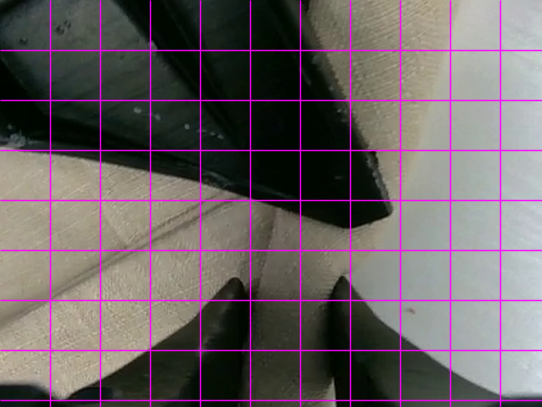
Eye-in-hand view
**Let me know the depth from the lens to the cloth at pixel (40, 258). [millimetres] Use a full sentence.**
The cloth at pixel (40, 258) has a depth from the camera of 181 mm.

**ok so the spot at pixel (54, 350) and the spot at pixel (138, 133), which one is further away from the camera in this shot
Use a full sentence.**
Ranking the spot at pixel (54, 350) and the spot at pixel (138, 133) by depth, the farther comes out as the spot at pixel (54, 350).

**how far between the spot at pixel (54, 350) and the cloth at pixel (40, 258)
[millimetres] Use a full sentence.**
The distance of the spot at pixel (54, 350) from the cloth at pixel (40, 258) is about 30 mm.

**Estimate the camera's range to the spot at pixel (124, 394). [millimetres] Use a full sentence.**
The range from the camera to the spot at pixel (124, 394) is 76 mm.

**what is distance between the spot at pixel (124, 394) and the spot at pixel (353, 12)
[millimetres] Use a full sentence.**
As the crow flies, the spot at pixel (124, 394) to the spot at pixel (353, 12) is 95 mm.

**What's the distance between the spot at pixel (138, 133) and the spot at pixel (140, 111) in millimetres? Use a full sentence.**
distance from the spot at pixel (138, 133) to the spot at pixel (140, 111) is roughly 5 mm

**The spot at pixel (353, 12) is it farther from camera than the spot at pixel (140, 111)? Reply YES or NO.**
YES

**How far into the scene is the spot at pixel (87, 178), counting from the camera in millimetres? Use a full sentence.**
The scene depth at the spot at pixel (87, 178) is 170 mm.

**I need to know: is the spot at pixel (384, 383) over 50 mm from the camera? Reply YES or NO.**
YES

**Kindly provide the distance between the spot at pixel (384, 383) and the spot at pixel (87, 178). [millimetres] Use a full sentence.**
The straight-line distance between the spot at pixel (384, 383) and the spot at pixel (87, 178) is 119 mm.

